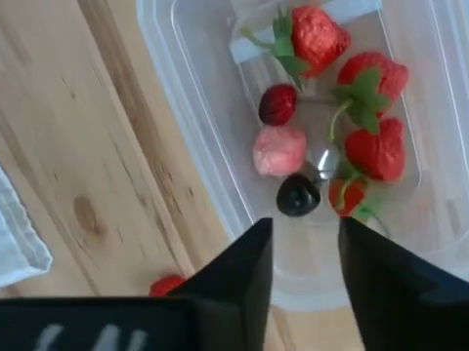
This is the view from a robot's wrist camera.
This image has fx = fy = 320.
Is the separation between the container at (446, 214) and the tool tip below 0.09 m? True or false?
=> False.
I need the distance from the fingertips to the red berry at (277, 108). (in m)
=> 0.082
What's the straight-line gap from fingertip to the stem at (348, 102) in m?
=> 0.075
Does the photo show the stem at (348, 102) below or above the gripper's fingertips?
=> Above.
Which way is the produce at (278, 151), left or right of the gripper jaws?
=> left
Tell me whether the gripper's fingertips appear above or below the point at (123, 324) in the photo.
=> Above.
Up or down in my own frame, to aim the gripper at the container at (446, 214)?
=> down
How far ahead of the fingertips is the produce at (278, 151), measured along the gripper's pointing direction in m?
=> 0.069
